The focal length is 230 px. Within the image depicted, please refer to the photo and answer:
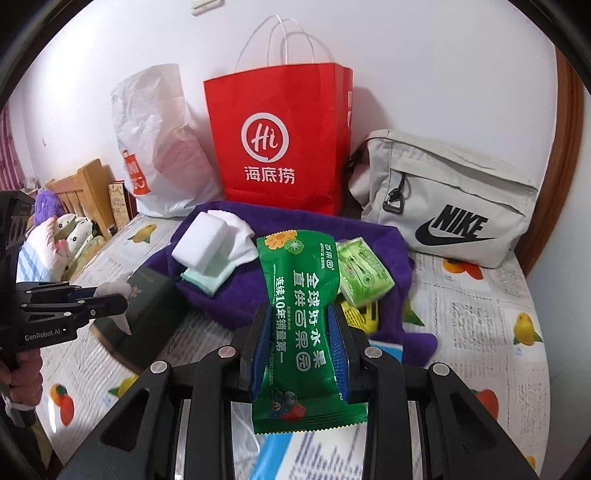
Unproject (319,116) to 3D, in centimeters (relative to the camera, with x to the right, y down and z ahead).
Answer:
(2.7, -18.9, 27.8)

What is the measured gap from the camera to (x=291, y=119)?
29.1cm

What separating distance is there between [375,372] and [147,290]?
253mm

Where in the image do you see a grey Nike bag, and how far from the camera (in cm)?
(454,214), 27.6 cm

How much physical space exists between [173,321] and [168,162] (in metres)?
0.28

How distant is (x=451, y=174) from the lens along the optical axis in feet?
0.87

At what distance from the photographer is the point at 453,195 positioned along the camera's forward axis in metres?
0.27

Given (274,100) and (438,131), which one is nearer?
(274,100)

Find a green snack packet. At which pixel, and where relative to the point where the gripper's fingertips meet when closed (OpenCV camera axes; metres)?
[301, 321], offset (0.000, -0.001, -0.017)

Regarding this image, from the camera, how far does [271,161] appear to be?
347 millimetres

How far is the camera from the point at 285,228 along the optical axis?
1.250 ft

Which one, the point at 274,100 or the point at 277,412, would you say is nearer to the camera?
the point at 277,412

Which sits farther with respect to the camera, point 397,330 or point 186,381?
point 397,330

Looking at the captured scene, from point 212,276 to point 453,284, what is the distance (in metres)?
0.35

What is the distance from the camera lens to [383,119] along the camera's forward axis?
354 millimetres

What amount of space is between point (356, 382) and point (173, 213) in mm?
463

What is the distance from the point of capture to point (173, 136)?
332 mm

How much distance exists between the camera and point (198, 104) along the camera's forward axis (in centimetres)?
42.1

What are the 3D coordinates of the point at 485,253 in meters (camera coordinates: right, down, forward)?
(0.306, 0.004, 0.286)
